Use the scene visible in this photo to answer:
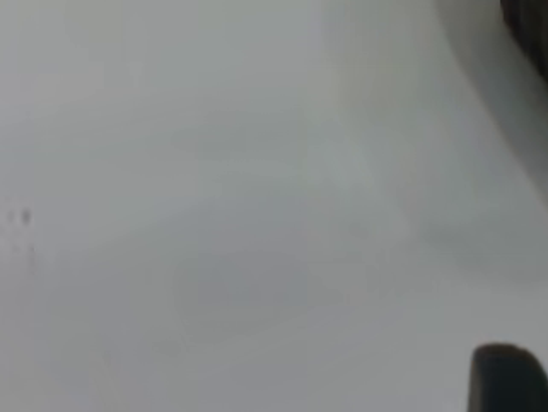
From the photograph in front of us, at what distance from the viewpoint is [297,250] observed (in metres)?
0.52

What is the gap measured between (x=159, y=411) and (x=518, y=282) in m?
0.18

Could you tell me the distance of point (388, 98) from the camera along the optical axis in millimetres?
556

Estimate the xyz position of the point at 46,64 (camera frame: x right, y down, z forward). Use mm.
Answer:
(-123, -77, 572)

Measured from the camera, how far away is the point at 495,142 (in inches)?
21.28

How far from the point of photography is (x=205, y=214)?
0.53m

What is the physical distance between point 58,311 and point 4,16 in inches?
7.15

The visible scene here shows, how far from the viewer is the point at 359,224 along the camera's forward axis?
52.2 centimetres

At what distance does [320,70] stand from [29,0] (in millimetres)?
169

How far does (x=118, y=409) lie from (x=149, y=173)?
0.12 m

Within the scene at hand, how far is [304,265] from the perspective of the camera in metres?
0.51

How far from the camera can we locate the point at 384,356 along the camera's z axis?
0.49 metres

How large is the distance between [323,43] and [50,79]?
0.15 metres

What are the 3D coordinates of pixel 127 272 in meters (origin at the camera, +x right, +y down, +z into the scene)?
(-0.071, 0.032, 0.515)

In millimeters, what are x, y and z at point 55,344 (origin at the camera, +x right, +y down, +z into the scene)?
(-102, 65, 499)

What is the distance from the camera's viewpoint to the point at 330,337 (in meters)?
0.49

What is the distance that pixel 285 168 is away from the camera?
538 mm

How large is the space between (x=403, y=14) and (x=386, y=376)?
211 mm
